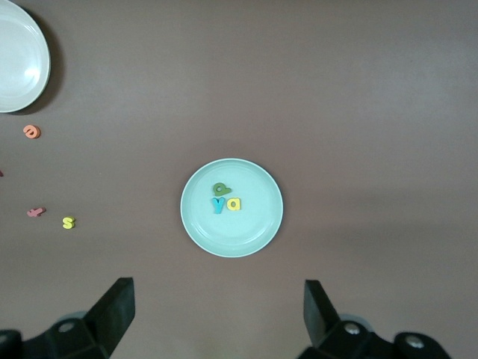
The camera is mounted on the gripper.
The blue plate — how wide is it in reality? [centimeters] No need to be exact. Tell me briefly.
Something like 20 cm.
